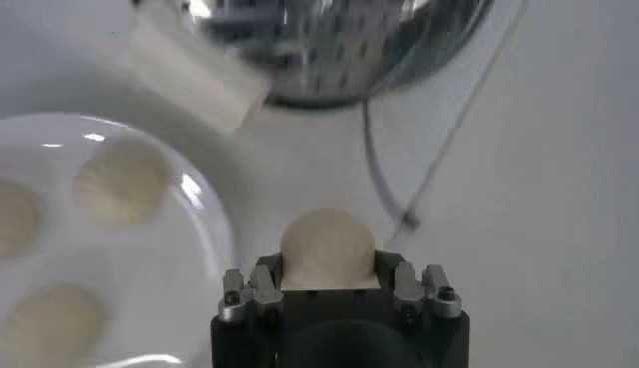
How far does the surface at (491, 151) lie from the point of view of this shot? Give it in centimeters.
Answer:
Estimated at 57.0cm.
Estimate the distance between the camera and the surface at (619, 349). Give it in centimeters.
Answer:
The camera is 66.8cm from the surface at (619, 349).
how far apart the surface at (491, 151) and the surface at (273, 237)
Give it in centimeters.
Answer:
That's roughly 39.9cm.
